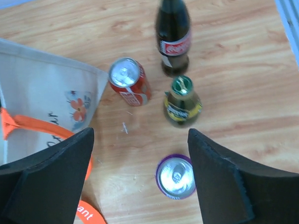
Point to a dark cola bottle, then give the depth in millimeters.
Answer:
(173, 36), 272 millimeters

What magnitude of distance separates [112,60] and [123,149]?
0.213 meters

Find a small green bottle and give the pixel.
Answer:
[182, 100]

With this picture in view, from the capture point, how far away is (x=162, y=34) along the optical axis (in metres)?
0.275

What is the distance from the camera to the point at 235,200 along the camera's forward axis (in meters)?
0.070

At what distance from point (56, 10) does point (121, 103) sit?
33.2 centimetres

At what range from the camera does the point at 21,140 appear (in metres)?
0.220

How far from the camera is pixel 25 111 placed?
0.224 metres

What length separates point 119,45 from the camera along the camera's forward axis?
1.508 ft

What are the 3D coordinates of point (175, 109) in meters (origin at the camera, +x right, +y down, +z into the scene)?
(0.037, -0.004, 0.274)

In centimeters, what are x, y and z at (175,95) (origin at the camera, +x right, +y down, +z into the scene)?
(3.1, -1.9, 23.1)

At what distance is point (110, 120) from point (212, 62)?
0.259m

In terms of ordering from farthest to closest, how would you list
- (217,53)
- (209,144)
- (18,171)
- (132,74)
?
(217,53), (132,74), (209,144), (18,171)

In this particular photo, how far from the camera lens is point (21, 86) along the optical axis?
0.223m

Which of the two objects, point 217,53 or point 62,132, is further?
point 217,53

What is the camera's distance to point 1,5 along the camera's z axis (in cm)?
53.5

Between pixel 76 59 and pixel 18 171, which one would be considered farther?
pixel 76 59

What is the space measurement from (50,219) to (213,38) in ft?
1.453

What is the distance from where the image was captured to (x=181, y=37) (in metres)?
0.277
